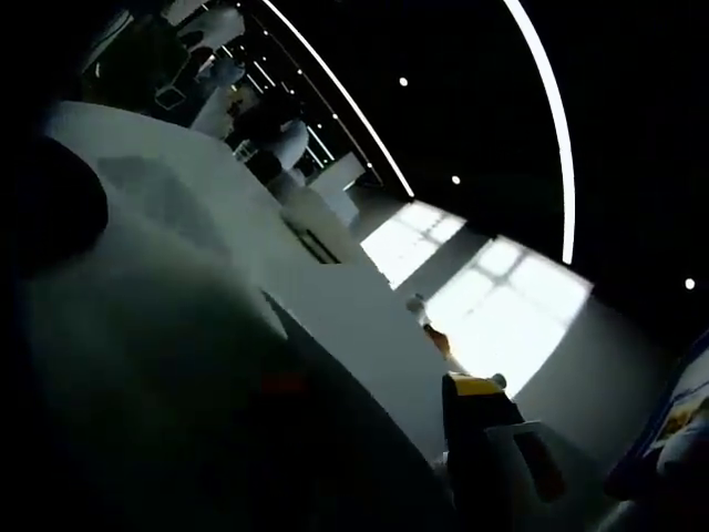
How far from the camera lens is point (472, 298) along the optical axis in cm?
281.7

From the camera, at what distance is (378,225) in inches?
200.55

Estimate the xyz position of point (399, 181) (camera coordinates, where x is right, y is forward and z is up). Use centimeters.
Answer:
(54.7, 507.5, 195.8)

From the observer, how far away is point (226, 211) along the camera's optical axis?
0.998 ft

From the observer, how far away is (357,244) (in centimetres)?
90.7

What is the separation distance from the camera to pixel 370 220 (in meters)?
5.40

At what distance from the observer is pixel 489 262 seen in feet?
9.86

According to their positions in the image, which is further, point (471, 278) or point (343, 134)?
point (343, 134)

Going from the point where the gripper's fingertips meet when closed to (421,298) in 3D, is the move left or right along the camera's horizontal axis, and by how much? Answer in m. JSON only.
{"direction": "right", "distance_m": 0.548}

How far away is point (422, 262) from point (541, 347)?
7.331 ft

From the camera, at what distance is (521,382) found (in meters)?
1.83

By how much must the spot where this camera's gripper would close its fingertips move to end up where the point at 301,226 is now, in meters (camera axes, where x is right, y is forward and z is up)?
(-0.263, 0.685, 0.197)

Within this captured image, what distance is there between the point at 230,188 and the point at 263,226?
0.12 meters

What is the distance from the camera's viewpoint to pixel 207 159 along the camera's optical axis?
371 mm

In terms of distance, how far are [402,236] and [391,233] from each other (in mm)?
342

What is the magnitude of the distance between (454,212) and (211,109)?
3.90 m

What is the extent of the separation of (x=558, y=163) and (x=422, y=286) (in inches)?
96.43

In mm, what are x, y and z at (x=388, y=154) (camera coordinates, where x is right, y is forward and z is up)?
(236, 3923, 2051)

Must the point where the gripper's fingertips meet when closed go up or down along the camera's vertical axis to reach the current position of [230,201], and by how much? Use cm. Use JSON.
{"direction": "up", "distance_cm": 17.1}

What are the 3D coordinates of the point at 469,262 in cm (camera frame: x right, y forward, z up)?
(134.5, 317.2, 7.2)

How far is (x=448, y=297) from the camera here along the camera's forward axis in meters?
3.04

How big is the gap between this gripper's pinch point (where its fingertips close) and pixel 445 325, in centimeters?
289.6

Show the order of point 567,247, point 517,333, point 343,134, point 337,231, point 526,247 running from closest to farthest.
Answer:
point 337,231 < point 567,247 < point 517,333 < point 526,247 < point 343,134

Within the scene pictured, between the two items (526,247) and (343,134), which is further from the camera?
(343,134)

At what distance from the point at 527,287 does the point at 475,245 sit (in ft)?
3.59

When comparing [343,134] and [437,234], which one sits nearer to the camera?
[437,234]

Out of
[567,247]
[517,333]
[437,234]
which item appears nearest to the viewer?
[567,247]
